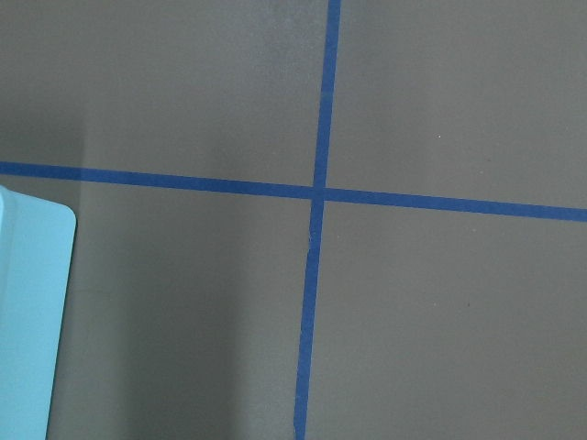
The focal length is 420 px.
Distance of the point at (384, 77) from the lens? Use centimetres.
Approximately 33.9 centimetres
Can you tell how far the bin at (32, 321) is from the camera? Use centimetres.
Approximately 28.6 centimetres
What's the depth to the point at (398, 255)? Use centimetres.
Approximately 33.7 centimetres
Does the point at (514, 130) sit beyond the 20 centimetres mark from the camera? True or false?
True
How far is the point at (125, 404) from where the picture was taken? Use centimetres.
Approximately 33.1 centimetres
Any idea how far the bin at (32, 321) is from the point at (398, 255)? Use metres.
Approximately 0.268 metres
